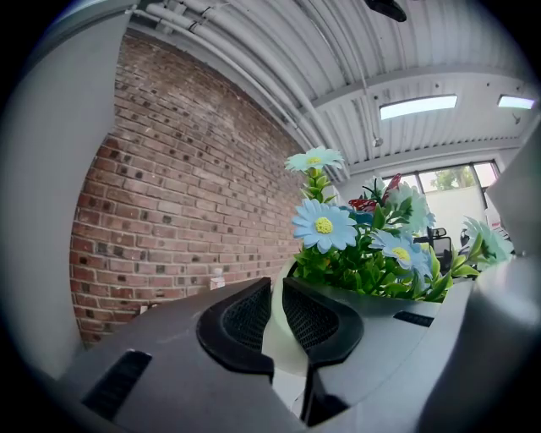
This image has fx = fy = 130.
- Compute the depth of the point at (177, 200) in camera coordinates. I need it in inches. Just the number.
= 21.9
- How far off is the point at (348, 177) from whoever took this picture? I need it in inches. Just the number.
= 98.2
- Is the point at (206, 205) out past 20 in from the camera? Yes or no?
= Yes.
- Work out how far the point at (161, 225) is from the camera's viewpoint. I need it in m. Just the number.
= 0.485
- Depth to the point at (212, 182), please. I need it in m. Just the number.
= 0.714
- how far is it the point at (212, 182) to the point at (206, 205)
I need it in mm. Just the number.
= 152
